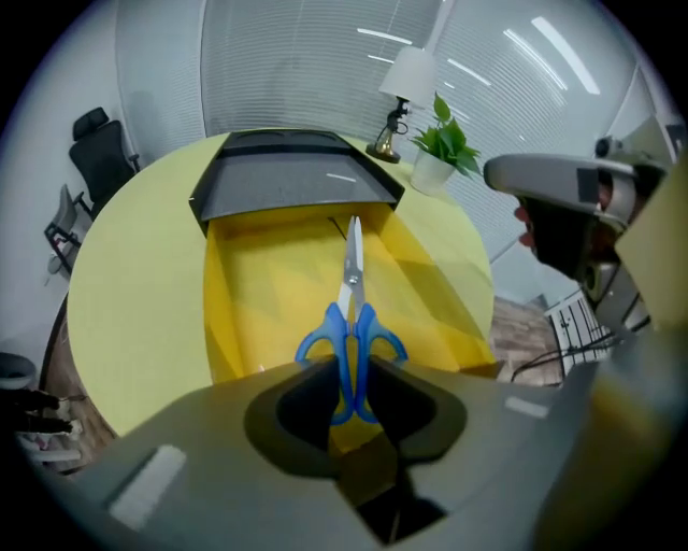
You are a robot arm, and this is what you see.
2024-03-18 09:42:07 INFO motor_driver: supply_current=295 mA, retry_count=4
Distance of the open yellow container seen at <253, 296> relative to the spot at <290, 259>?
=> Measured in 3D, the distance from the spot at <290, 259> to the open yellow container seen at <253, 296> is 5 cm.
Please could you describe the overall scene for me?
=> This is a wide-angle view of an indoor room with a rounded yellow-green table holding an open yellow box, a lamp and a leafy plant in a white pot. A gripper in the foreground is at a pair of blue-handled scissors over the box. Behind the table are window blinds, and black chairs stand off to the left.
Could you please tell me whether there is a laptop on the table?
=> No, there isn't.
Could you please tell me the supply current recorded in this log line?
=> 295 mA
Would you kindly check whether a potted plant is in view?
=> Yes, there is one.
